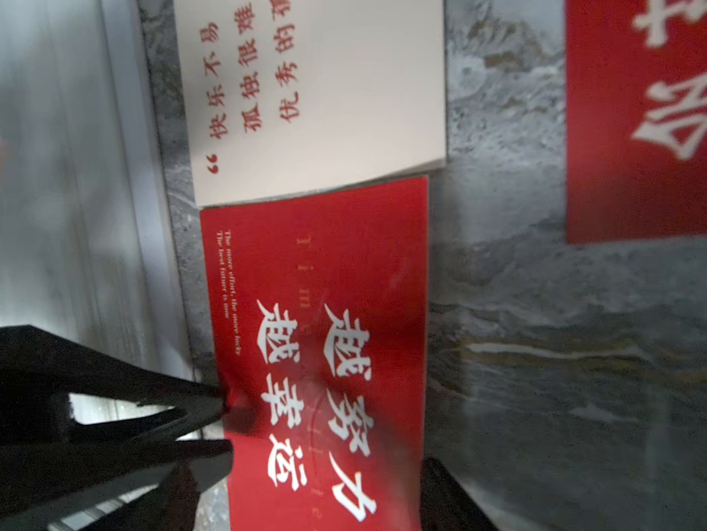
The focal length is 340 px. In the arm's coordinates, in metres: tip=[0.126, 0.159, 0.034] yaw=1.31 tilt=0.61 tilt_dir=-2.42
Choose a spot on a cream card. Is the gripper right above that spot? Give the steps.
Cream card: pixel (337, 99)
Where the gripper would land: (350, 434)
Gap right in the picture ≈ -0.006 m
Gap up in the picture ≈ 0.104 m
Picture right, in the arm's axes = (cos(yaw), sin(yaw)) = (cos(1.31), sin(1.31)) = (0.258, 0.966)
Picture up, in the arm's axes = (-sin(yaw), cos(yaw)) = (-0.966, 0.258)
Move = gap right * picture right + gap up * picture up = -0.006 * (0.258, 0.966) + 0.104 * (-0.966, 0.258) = (-0.102, 0.021) m
Goal = tip + move = (0.126, 0.159) + (-0.102, 0.021) = (0.024, 0.180) m
Length of the move = sqrt((-0.102)^2 + 0.021^2) = 0.104 m
Lined up (within 0.02 m)? 0.104 >= 0.02, so no
